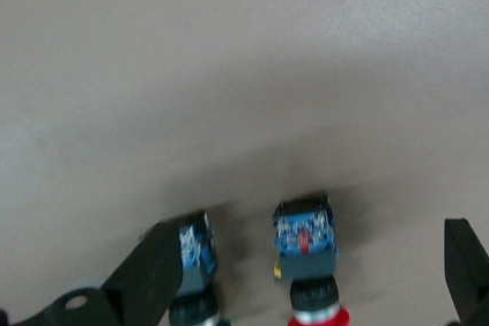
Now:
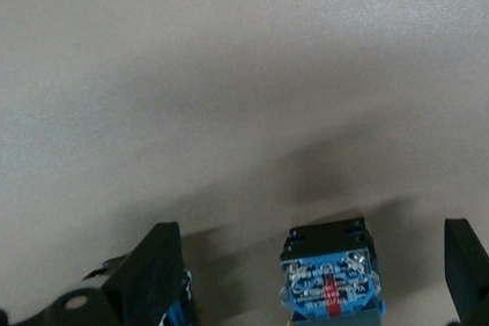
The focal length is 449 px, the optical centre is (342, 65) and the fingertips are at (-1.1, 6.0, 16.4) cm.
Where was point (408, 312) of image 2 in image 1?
[356, 258]
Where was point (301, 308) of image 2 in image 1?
[284, 249]
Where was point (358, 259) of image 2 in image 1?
[320, 218]
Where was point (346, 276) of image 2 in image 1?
[312, 229]
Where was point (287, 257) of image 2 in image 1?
[276, 216]
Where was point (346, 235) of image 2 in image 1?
[314, 206]
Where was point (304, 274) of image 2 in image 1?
[286, 228]
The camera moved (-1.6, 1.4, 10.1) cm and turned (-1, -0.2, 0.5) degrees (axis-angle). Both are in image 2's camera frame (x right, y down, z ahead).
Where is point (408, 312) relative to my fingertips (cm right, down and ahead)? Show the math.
Match in image 1: (356, 258)
Lens distortion: small
Without the rotation = (356, 258) rotated by (1, 0.2, -0.5) degrees = (359, 249)
Disparity in y = 249 - 312 = -63 px
Pixels from centre = 249 - 65 = 184 px
Depth = (focal length * move down - pixels from centre * move ahead) / disparity = (449 * 1.4 - 184 * 10.1) / (-63) = (628.6 - 1858.4) / (-63) = -1229.8 / (-63) = 19.5 cm
Right of the camera ≈ 2.9 cm
Down from the camera ≈ 10.9 cm
Offset = (right, down, depth) - fingertips = (2.9, 10.9, 19.5) - (-1.1, 6.0, 16.4) = (4.0, 4.9, 3.1) cm
Would the fingertips close on that exact spot? no
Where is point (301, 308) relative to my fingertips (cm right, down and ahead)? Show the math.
Match in image 1: (284, 249)
Lens distortion: small
Without the rotation = (284, 249) rotated by (1, 0.2, -0.5) degrees = (288, 240)
Disparity in y = 240 - 308 = -68 px
Pixels from centre = 240 - 65 = 175 px
Depth = (focal length * move down - pixels from centre * move ahead) / disparity = (449 * 1.4 - 175 * 10.1) / (-68) = (628.6 - 1767.5) / (-68) = -1138.9 / (-68) = 16.7 cm
Right of the camera = (x - centre x) * depth / focal length = (301 - 342) * 16.7 / 449 = -1.5 cm
Down from the camera = (y - centre y) * depth / focal length = (308 - 65) * 16.7 / 449 = 9.0 cm
Offset = (right, down, depth) - fingertips = (-1.5, 9.0, 16.7) - (-1.1, 6.0, 16.4) = (-0.4, 3.0, 0.3) cm
Would the fingertips close on that exact spot? no
